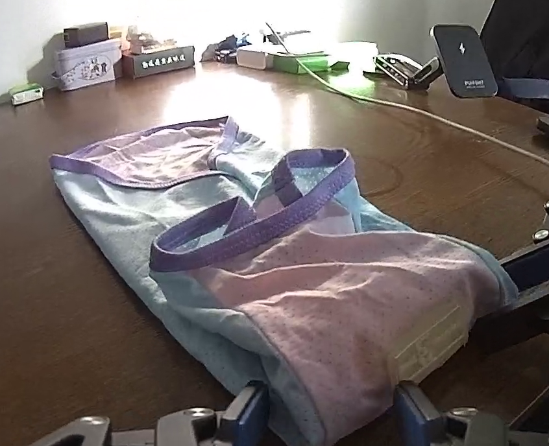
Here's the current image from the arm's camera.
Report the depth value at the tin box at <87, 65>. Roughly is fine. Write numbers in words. Six hundred ninety-one millimetres.
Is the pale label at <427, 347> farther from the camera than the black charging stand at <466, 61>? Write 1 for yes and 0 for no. 0
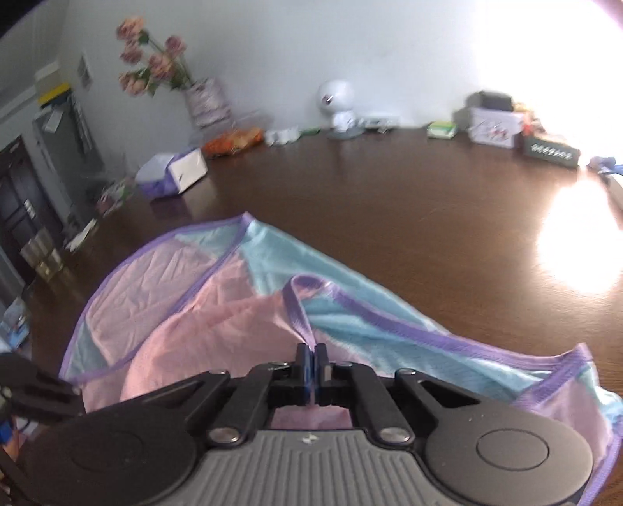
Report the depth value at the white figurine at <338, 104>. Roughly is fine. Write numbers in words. Five hundred twenty-one millimetres.
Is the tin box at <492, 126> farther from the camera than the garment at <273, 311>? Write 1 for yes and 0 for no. 1
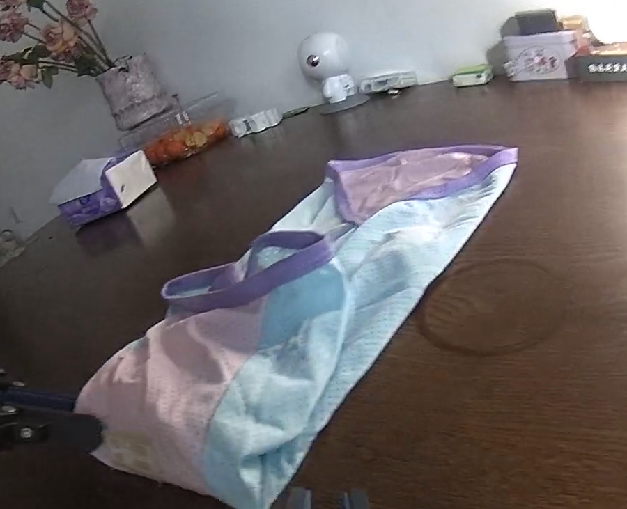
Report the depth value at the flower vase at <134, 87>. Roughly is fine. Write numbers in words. One thousand sixty-three millimetres.
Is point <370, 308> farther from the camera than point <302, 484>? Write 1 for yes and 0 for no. 1
